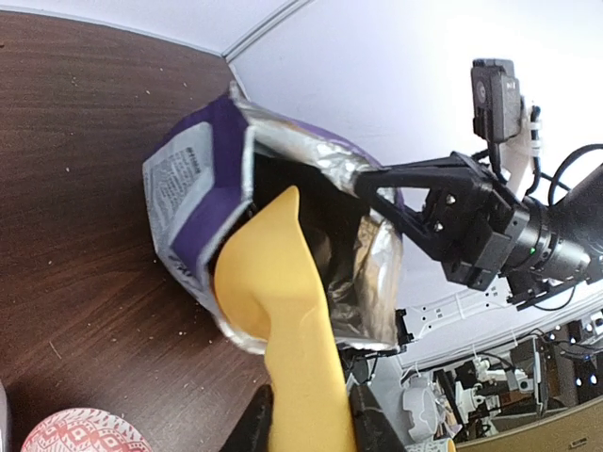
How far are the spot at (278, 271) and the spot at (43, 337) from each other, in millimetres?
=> 250
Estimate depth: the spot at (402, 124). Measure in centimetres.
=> 68.0
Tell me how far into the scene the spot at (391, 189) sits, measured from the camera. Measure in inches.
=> 8.4
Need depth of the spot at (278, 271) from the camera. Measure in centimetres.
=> 11.9
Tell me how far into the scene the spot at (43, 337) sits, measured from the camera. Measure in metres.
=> 0.202
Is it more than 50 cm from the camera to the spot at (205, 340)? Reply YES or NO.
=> NO.
